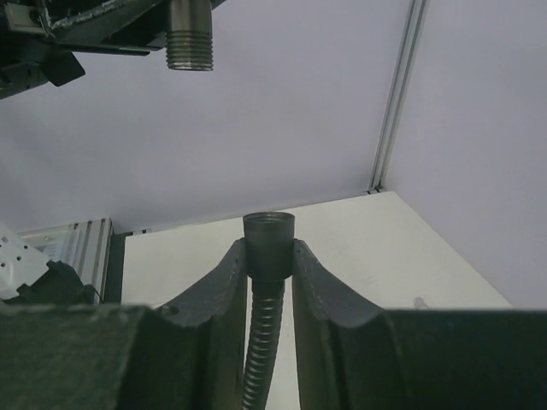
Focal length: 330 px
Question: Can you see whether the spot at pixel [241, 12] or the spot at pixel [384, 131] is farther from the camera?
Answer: the spot at pixel [384, 131]

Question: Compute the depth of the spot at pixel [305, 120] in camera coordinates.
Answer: ~80.1 cm

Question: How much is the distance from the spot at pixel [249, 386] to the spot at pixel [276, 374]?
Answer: ~39.6 cm

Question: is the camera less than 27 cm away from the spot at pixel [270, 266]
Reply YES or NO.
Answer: YES

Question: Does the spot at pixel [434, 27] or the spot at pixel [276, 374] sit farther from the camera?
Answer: the spot at pixel [434, 27]

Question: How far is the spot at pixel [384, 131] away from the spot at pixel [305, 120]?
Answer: ~22.5 cm

